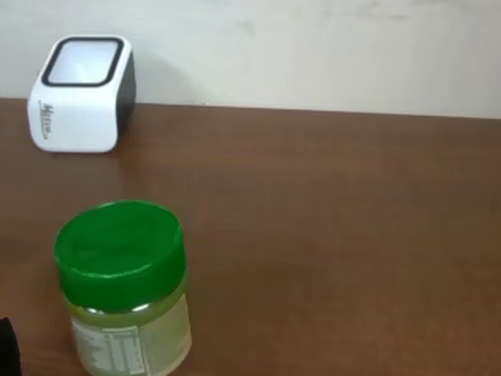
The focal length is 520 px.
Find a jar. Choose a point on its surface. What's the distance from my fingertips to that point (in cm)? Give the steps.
Where the fingertips would meet: at (254, 358), depth: about 9.5 cm
Jar: at (121, 253), depth: about 25.7 cm
Ahead = object depth - fingertip depth = 25.7 - 9.5 = 16.2 cm
Right of the fingertips: about -6.7 cm
Down from the fingertips: about 0.7 cm
Straight-line distance = sqrt(ahead^2 + right^2 + down^2) = sqrt(16.2^2 + (-6.7)^2 + 0.7^2) = 17.5 cm
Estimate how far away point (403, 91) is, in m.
0.607
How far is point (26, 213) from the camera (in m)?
0.439
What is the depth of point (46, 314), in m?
0.334
